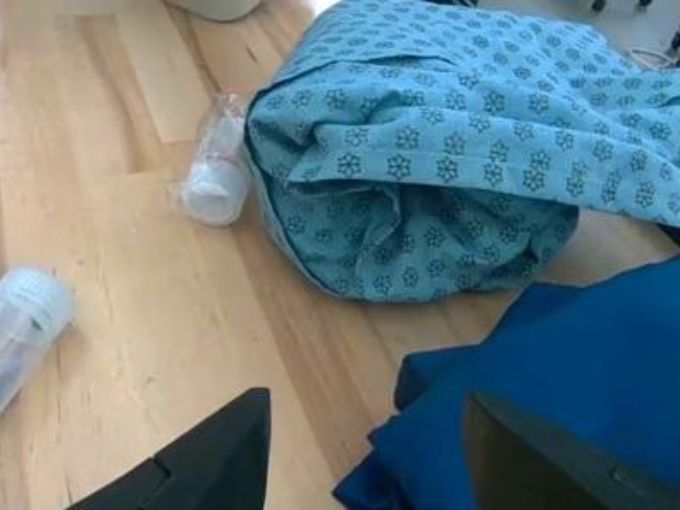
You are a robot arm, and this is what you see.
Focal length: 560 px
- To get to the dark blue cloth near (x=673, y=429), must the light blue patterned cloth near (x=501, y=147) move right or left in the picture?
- Right
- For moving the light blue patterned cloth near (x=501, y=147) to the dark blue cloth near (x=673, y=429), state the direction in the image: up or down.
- Down
